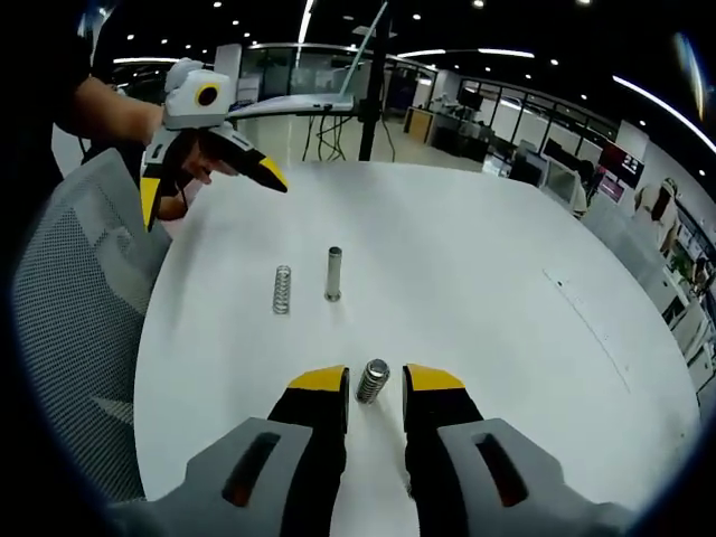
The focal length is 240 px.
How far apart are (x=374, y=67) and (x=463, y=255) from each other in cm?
55.9

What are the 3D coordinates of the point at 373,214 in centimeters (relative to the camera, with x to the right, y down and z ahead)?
(0.9, -8.3, 38.4)

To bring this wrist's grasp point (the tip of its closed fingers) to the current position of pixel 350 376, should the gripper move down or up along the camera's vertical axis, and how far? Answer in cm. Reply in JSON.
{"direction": "down", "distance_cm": 2.9}

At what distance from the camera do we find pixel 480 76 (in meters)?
4.17

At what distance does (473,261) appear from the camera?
328 millimetres

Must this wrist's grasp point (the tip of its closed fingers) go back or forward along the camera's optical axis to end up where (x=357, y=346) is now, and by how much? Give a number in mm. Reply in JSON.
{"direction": "forward", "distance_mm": 75}

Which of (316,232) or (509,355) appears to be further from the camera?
(316,232)

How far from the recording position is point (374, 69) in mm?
489

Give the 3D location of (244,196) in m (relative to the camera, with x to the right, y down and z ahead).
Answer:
(-0.224, -0.124, 0.379)

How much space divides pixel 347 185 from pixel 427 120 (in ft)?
15.97

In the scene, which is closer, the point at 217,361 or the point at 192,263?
the point at 217,361

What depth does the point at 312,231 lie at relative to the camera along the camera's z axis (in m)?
0.32

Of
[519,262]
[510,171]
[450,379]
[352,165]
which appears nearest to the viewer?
[450,379]

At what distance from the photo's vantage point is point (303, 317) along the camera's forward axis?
8.48 inches

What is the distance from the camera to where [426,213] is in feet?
1.38

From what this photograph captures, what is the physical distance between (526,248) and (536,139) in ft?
18.60

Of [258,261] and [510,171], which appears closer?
[258,261]

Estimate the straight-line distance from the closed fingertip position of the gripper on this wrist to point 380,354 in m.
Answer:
0.07

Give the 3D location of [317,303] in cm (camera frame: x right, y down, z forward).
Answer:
(-5.0, 3.9, 23.1)

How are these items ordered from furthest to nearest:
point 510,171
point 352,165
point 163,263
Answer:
1. point 510,171
2. point 352,165
3. point 163,263

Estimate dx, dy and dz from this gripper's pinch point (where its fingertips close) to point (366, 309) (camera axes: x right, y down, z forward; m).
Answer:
(-0.005, -0.017, 0.110)

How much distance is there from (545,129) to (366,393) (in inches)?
242.25

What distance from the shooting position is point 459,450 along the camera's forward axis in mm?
45

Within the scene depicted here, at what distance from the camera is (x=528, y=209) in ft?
1.92

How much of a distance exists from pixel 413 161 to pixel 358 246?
344.5cm

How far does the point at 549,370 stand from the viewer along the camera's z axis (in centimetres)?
19.1

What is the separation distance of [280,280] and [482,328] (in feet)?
0.74
